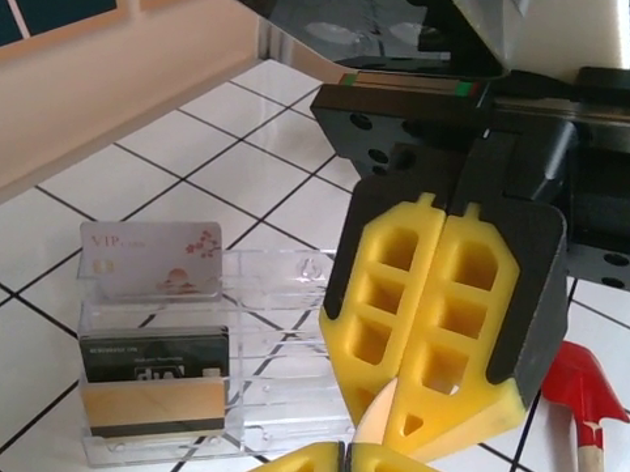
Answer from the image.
Let me know the depth of the card seen at <137, 259>. -> 32.8 cm
In the real world, how wide is the card seen at <137, 259>? -> 4.8 cm
how long is the card seen at <137, 259> -> 8.5 cm
